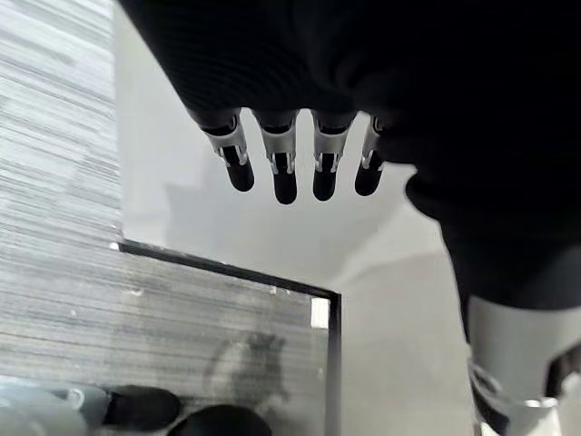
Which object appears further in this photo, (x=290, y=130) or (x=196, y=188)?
(x=196, y=188)

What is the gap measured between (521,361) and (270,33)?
0.439 ft

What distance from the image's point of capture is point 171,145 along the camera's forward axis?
353 millimetres

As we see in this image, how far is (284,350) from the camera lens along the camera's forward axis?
2.304ft

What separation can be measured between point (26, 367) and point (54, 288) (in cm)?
14.9

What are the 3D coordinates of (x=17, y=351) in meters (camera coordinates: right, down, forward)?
(-0.511, 0.215, 0.515)

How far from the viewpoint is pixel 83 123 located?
0.755 m

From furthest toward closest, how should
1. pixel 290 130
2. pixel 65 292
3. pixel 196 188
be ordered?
pixel 65 292, pixel 196 188, pixel 290 130

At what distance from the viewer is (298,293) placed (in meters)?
0.761

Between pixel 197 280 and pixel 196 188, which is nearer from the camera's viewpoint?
pixel 196 188

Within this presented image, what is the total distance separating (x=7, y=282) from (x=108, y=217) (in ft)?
0.717

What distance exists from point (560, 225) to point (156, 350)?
0.667m

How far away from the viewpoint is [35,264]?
1.916ft

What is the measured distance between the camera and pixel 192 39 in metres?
0.064

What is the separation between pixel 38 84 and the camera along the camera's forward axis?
29.38 inches

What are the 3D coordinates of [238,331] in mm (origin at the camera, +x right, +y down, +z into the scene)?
(-138, 228, 670)

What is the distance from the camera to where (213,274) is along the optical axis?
683 mm
